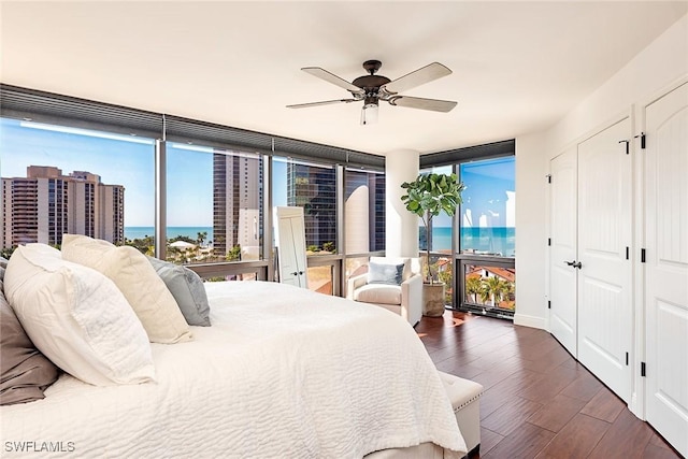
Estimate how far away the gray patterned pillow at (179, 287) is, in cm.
170.5
